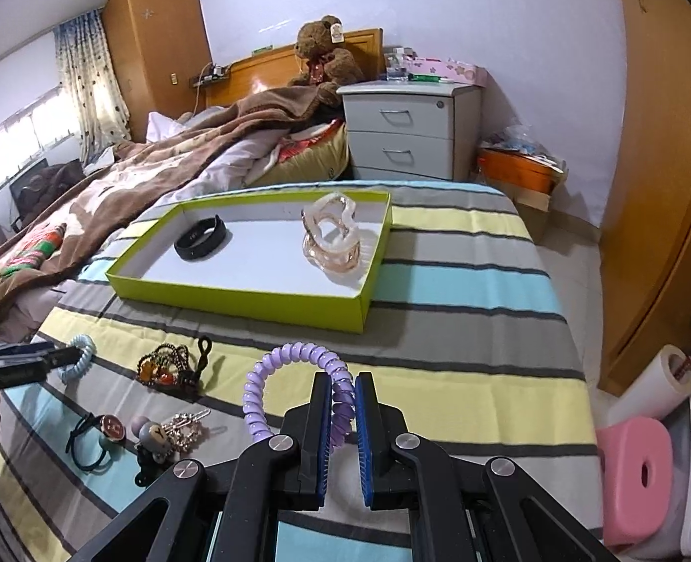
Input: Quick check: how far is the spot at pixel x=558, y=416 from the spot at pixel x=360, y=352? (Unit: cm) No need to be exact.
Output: Approximately 13 centimeters
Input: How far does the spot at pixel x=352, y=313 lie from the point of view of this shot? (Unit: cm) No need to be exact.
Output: Approximately 19 centimeters
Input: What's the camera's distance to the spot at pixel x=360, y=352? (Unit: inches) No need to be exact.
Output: Approximately 8 inches
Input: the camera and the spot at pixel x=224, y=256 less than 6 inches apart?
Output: No
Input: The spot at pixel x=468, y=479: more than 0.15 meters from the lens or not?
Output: No
